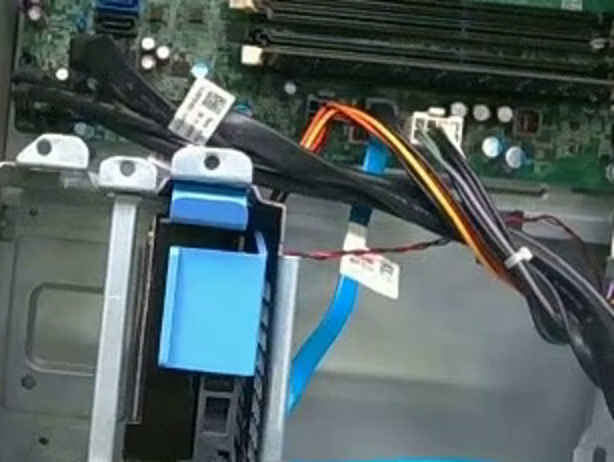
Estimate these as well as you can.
Looking through the camera, point <195, 359> is about 16.9 centimeters away.
The distance from point <261, 205> to point <65, 75> is 14.8 centimeters.
By my estimate, point <407, 305> is 34.1 centimeters from the camera.
